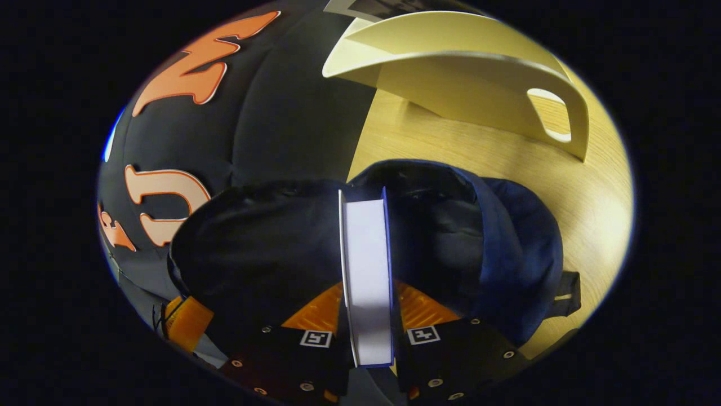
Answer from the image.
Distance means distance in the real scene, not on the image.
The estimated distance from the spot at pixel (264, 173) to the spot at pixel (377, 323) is 17 inches.
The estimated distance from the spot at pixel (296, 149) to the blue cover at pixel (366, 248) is 15 inches.
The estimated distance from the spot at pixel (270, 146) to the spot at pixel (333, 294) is 16 inches.
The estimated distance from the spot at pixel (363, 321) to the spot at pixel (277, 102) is 17 inches.
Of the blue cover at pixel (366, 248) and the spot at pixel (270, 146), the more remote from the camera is the spot at pixel (270, 146).
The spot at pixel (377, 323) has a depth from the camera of 4 inches.
